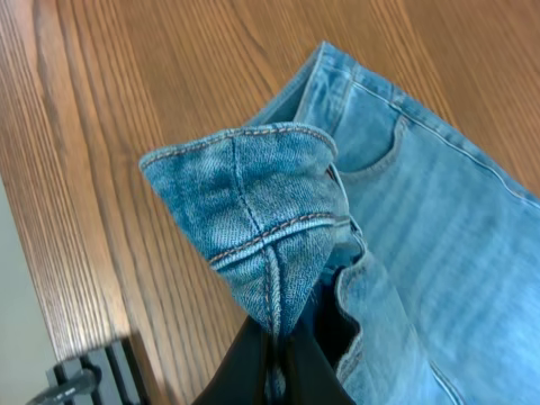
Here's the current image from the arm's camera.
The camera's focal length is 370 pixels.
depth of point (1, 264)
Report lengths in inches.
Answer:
The depth is 42.8 inches.
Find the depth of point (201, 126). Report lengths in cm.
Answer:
It's about 34.5 centimeters away.
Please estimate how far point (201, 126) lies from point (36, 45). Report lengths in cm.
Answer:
roughly 17.1 centimeters
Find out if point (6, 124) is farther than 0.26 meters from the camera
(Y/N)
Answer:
Y
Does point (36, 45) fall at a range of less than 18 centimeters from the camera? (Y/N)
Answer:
N
